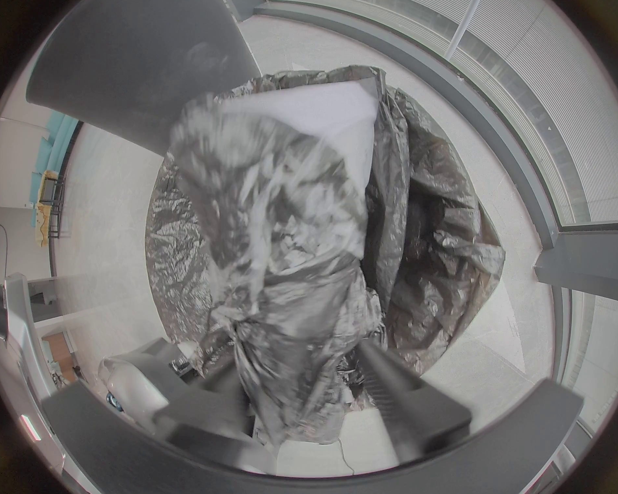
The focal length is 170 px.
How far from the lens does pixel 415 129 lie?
0.246ft

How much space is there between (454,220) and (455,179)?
24 millimetres

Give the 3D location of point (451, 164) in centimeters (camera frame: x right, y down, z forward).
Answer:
(8.0, -4.7, 7.2)

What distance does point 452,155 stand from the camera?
0.069 metres

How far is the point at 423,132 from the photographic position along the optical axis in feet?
0.240

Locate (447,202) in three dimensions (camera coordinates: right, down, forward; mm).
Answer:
(83, -26, 82)

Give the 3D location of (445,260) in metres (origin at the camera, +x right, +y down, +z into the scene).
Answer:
(0.086, 0.009, 0.089)

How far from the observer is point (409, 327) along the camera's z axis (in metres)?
0.094

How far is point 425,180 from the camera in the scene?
87 mm

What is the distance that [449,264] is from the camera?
0.086 meters

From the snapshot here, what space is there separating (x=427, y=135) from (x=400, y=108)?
23 mm

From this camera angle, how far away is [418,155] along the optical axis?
0.085 meters

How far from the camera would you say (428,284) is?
0.097 metres

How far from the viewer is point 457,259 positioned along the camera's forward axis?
0.266ft

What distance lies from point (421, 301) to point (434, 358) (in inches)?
1.48
